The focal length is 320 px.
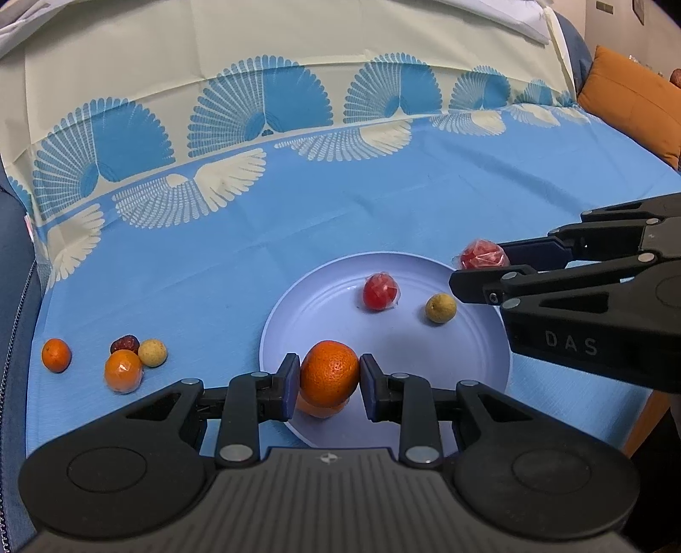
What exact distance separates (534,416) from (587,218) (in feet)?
0.443

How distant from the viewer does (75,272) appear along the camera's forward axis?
0.364 metres

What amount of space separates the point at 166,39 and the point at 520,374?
0.657 metres

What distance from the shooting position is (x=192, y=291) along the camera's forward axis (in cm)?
32.5

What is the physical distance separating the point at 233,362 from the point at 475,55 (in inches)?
35.02

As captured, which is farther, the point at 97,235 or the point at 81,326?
the point at 97,235

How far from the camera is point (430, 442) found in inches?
2.55

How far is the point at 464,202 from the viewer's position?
0.404 meters

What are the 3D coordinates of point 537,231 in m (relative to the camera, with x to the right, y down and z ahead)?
(0.277, -0.072, 0.357)

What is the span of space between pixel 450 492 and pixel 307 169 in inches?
19.26

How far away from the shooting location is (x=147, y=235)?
0.401m

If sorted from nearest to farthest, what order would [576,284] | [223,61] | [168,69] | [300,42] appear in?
[576,284] → [168,69] → [223,61] → [300,42]

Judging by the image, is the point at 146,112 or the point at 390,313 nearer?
the point at 390,313

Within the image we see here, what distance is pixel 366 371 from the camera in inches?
5.25

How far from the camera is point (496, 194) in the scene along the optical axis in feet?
1.365

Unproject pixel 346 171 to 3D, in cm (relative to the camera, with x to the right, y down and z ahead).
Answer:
(2.3, -17.5, 47.0)

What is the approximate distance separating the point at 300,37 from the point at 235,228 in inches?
15.40

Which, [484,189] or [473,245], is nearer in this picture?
[473,245]

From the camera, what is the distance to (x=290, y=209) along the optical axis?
1.349 ft

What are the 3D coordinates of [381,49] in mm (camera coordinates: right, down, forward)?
(104, -491, 523)

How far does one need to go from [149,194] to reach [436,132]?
55.9 cm

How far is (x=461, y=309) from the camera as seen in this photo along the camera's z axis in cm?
27.6

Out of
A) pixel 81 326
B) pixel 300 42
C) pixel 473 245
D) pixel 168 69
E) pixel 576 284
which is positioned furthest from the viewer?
pixel 300 42
